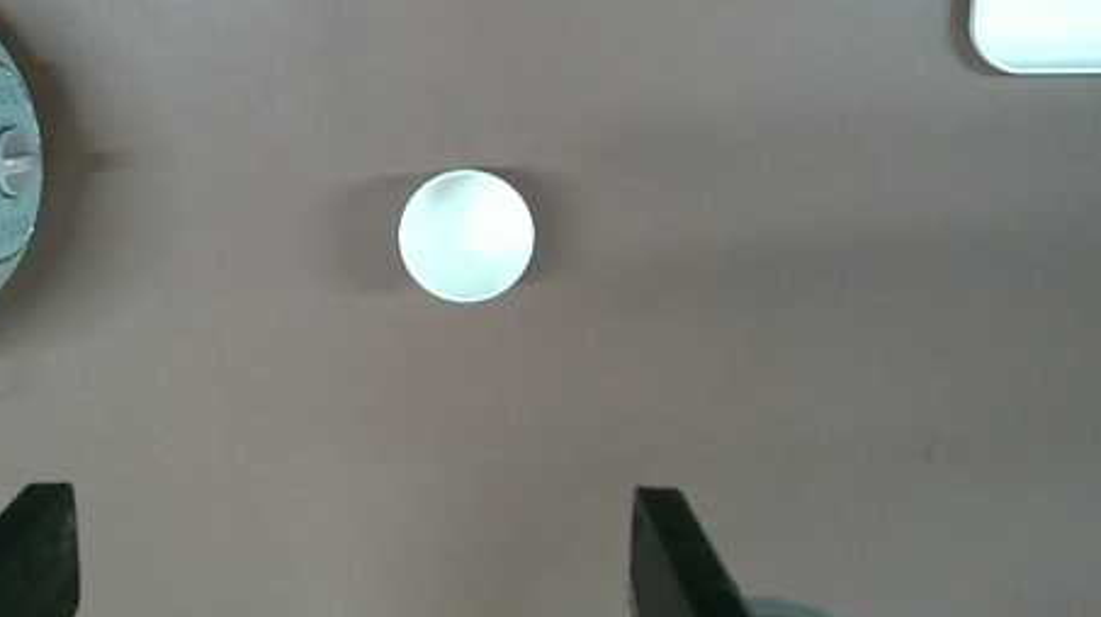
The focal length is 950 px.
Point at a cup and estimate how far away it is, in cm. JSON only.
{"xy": [467, 227], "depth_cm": 61.9}
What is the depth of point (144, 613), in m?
0.671
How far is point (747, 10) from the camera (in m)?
0.601
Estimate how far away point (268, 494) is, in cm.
65.5
